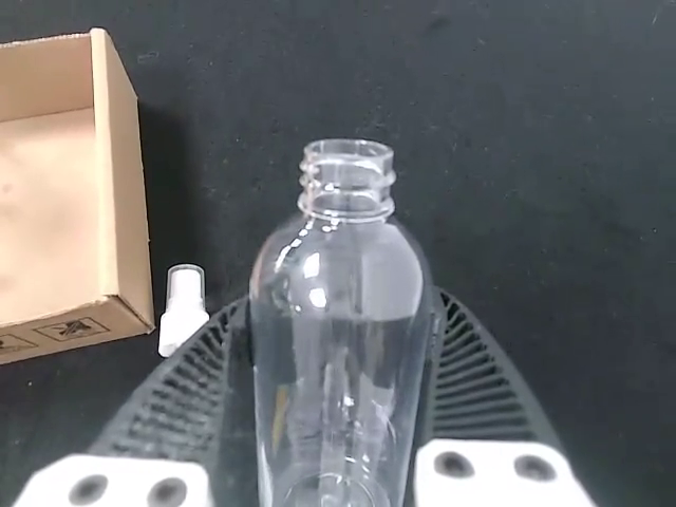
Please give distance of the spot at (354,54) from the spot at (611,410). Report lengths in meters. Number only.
0.251

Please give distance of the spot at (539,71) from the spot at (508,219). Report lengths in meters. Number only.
0.114

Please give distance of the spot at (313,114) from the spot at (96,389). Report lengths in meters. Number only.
0.191

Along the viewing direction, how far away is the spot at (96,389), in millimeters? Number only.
227

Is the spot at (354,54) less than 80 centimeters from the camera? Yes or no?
yes

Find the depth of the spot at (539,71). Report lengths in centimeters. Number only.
31.0

